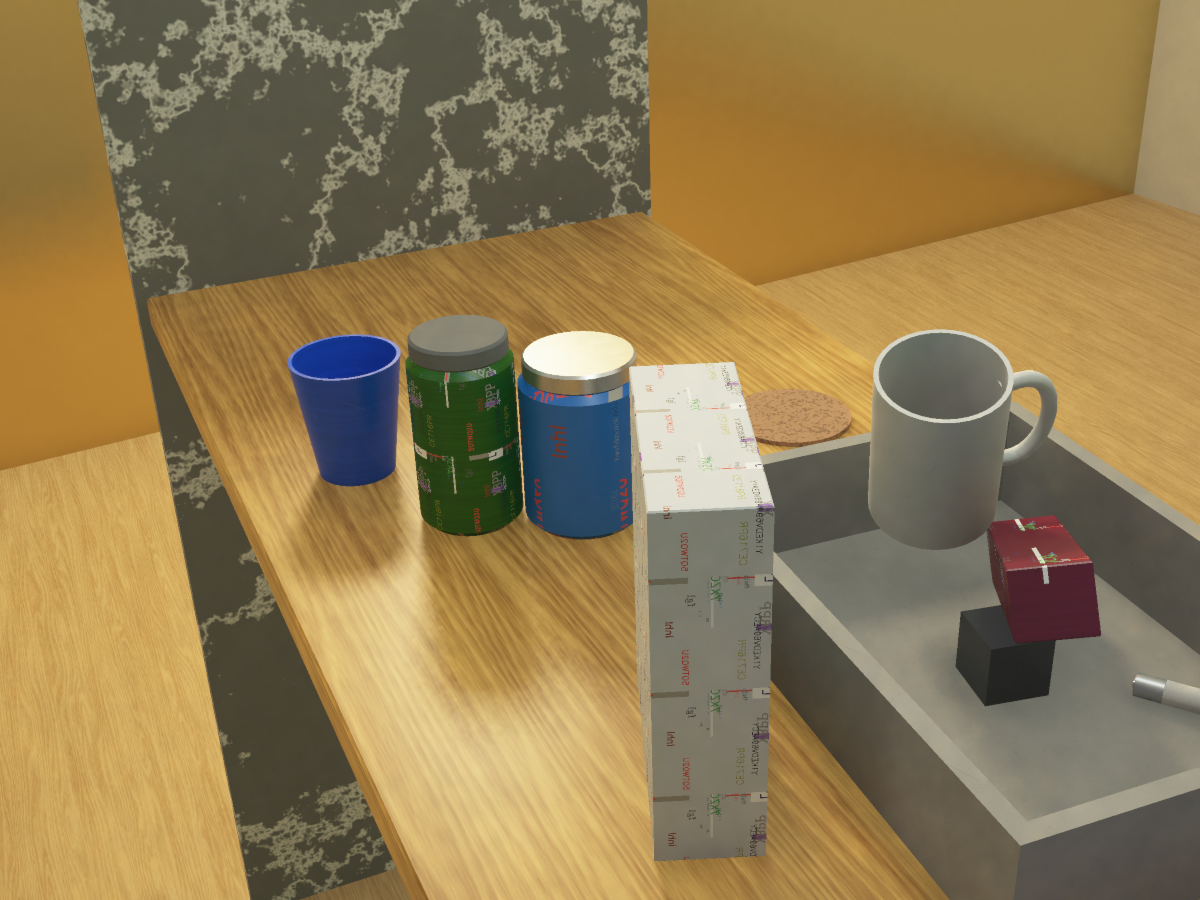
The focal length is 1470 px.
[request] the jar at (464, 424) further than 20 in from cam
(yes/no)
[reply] Yes.
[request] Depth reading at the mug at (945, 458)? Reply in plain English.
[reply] Close to 34.0 in.
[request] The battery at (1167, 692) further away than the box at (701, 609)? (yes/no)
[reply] Yes.
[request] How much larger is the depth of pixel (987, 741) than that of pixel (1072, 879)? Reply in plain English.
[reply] Roughly 5.9 in.
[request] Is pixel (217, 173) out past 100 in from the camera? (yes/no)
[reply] No.
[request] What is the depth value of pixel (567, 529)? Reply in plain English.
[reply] Roughly 40.9 in from the viewpoint.
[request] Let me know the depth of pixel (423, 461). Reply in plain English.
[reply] Maybe 40.8 in.
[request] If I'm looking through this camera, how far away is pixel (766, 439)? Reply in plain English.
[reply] I'd estimate 45.9 in.
